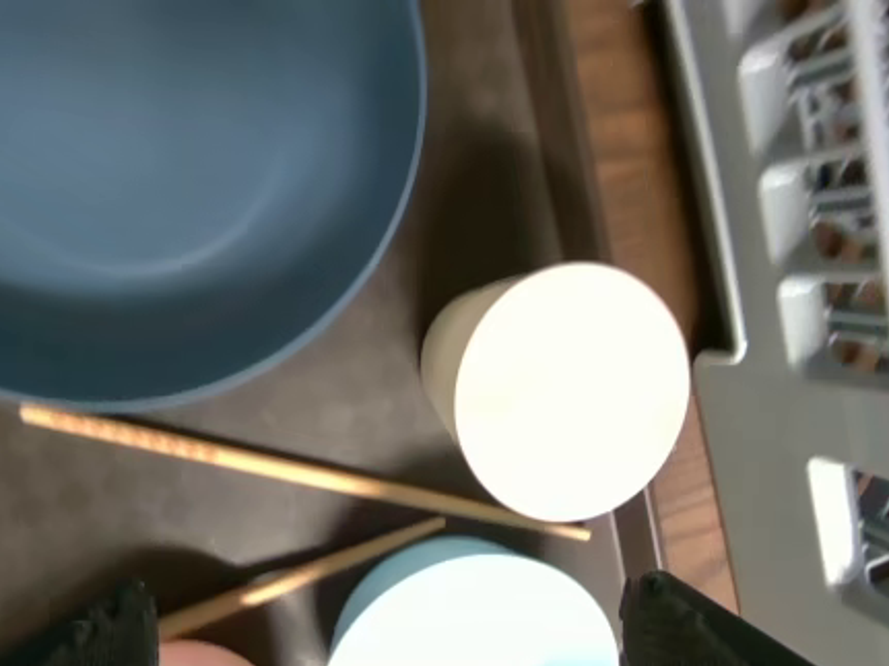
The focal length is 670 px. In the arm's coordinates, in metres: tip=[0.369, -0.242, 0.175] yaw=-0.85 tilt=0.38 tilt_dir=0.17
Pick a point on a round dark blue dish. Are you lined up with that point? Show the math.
Round dark blue dish: pixel (79, 186)
Going straight down, the gripper lands at: (288, 398)
Offset right in the picture ≈ -0.075 m
Offset up in the picture ≈ 0.079 m
Picture right, in the arm's axes = (cos(yaw), sin(yaw)) = (cos(-0.85), sin(-0.85)) = (0.660, -0.751)
Picture up, in the arm's axes = (-sin(yaw), cos(yaw)) = (0.751, 0.660)
Move = offset right × picture right + offset up × picture up = -0.075 × (0.660, -0.751) + 0.079 × (0.751, 0.660) = (0.010, 0.108) m
New position = tip + move = (0.369, -0.242) + (0.010, 0.108) = (0.379, -0.134) m
Length of the move = √(0.010² + 0.108²) = 0.108 m
Lined up (within 0.02 m)? 0.108 ≥ 0.02, so no
